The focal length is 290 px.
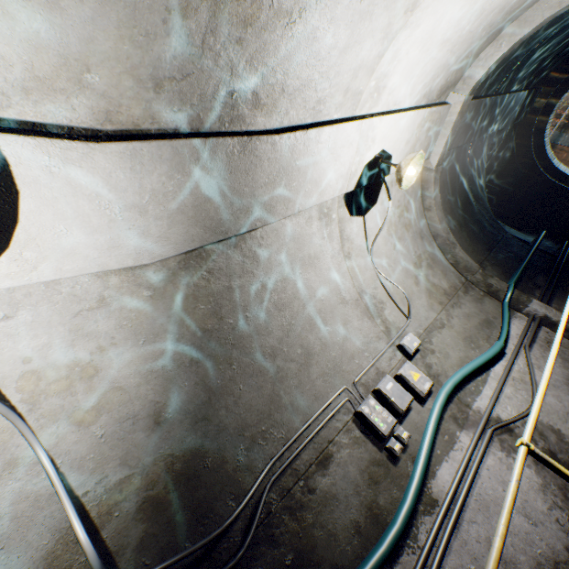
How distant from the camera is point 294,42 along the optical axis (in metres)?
1.93

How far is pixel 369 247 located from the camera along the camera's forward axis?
4.43 m

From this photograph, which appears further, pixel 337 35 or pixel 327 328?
pixel 327 328

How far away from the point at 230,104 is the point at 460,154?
6.27 metres

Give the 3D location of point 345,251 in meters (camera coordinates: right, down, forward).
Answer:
(0.85, -0.46, 4.08)

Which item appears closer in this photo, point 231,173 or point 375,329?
point 231,173

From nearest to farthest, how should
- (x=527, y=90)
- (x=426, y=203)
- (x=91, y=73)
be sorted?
(x=91, y=73) → (x=426, y=203) → (x=527, y=90)

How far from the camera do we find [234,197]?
7.74 feet

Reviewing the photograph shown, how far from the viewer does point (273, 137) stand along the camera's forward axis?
7.64 ft

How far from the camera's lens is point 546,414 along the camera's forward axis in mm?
3733

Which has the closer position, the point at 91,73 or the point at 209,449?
the point at 91,73

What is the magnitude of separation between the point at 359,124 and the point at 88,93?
2503 mm

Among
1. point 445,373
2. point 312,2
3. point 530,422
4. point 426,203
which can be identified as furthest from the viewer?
point 426,203

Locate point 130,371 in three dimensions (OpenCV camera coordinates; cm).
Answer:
(-119, 67, 226)

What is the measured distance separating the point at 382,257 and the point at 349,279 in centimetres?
89

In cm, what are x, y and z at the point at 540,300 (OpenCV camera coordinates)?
(454, 29, 525)

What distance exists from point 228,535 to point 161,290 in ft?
6.55

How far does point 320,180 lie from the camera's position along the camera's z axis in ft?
10.1

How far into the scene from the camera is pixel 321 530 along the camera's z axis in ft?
8.35

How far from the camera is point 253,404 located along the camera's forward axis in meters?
2.91

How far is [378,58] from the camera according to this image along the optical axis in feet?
8.73

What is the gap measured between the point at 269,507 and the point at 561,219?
11650 millimetres

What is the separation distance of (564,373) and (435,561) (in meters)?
3.46
